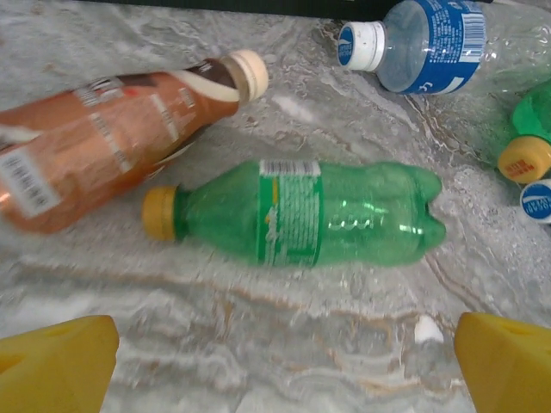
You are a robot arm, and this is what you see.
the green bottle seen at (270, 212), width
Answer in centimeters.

5.4 cm

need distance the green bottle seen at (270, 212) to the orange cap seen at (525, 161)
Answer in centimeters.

19.0 cm

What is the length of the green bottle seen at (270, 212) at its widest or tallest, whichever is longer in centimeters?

15.1 cm

